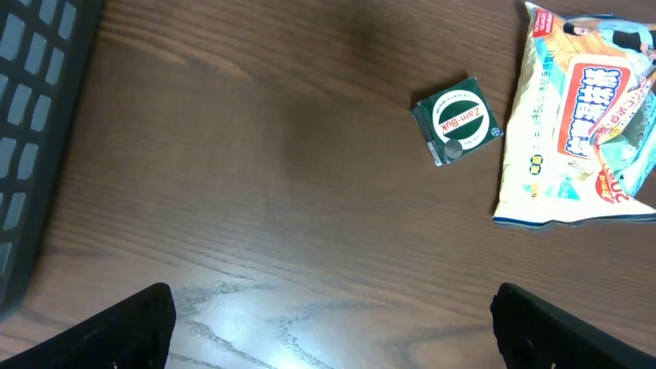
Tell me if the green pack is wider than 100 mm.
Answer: no
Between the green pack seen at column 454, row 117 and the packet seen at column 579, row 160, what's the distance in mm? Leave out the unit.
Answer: 118
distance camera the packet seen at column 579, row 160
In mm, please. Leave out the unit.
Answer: 296
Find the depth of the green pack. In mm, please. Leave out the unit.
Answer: 304
